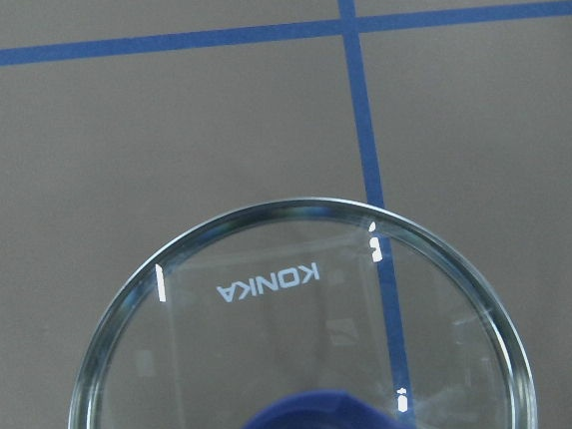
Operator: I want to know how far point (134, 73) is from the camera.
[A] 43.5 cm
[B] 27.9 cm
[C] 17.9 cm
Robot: [B]
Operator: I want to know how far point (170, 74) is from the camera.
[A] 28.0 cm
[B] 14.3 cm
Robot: [A]
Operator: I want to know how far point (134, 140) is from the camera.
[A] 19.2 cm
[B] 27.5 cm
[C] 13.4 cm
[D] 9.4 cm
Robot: [B]
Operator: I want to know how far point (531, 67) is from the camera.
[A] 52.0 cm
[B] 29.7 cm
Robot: [B]
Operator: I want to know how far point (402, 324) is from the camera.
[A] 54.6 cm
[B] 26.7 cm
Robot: [B]
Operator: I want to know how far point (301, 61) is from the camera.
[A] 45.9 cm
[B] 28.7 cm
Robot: [B]
